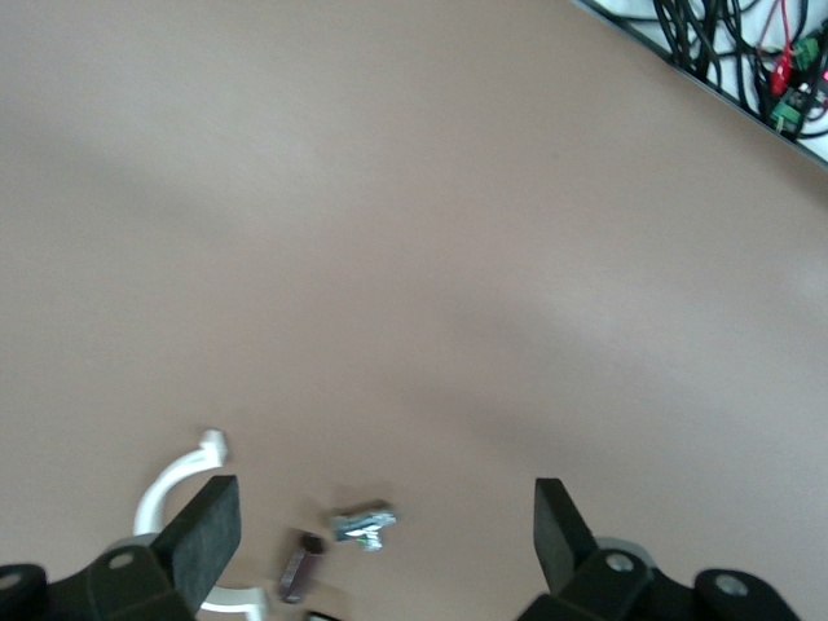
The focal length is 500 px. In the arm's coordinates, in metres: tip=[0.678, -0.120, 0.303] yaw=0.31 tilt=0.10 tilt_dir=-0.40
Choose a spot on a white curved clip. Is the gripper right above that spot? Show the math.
White curved clip: at (223, 600)
Spot straight below the gripper: (382, 333)
Offset right in the picture ≈ -0.165 m
Offset up in the picture ≈ -0.261 m
Picture right, in the arm's axes = (cos(yaw), sin(yaw)) = (cos(0.31), sin(0.31)) = (0.952, 0.305)
Picture up, in the arm's axes = (-sin(yaw), cos(yaw)) = (-0.305, 0.952)
Move = offset right × picture right + offset up × picture up = -0.165 × (0.952, 0.305) + (-0.261) × (-0.305, 0.952) = (-0.077, -0.299) m
Goal = tip + move = (0.678, -0.120) + (-0.077, -0.299) = (0.601, -0.419) m
Distance to move = √((-0.077)² + (-0.299)²) = 0.309 m
Lined up (within 0.02 m)? 0.309 ≥ 0.02, so no
